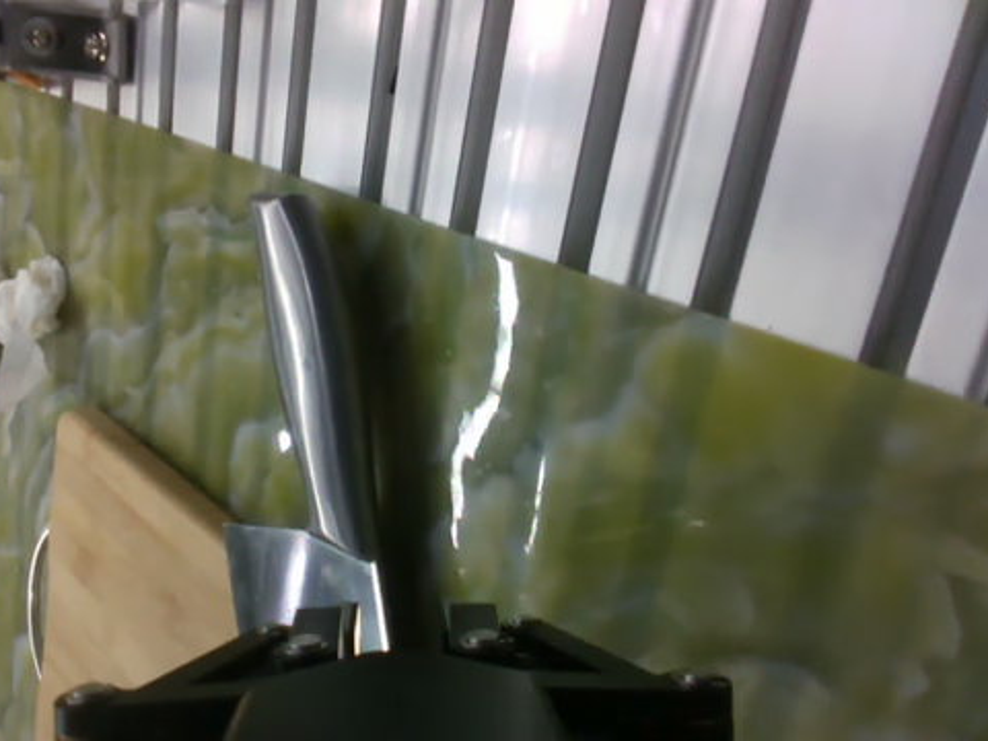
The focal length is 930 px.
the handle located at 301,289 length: 4.4 in
